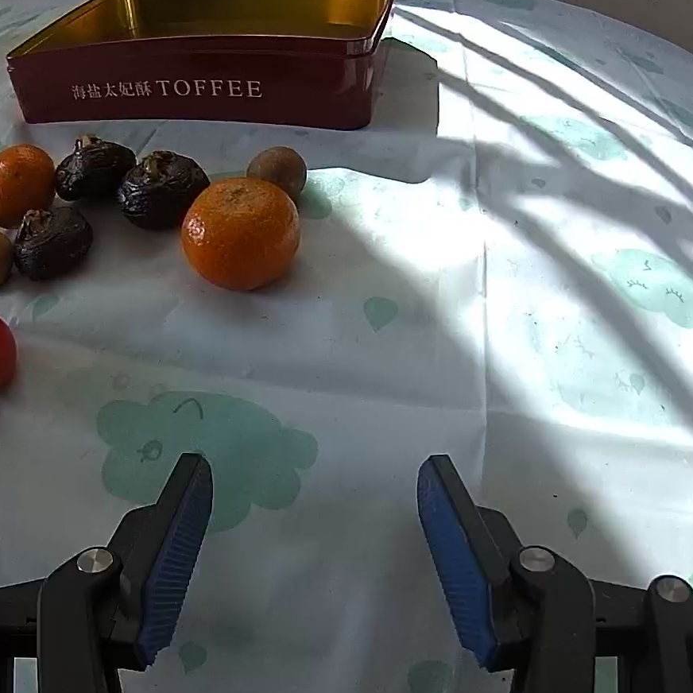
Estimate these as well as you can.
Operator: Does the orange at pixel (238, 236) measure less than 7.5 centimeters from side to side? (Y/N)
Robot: Y.
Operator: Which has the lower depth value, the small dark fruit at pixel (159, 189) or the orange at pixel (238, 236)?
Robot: The orange.
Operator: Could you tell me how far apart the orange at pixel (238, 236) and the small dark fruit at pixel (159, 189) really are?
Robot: 5.1 centimeters.
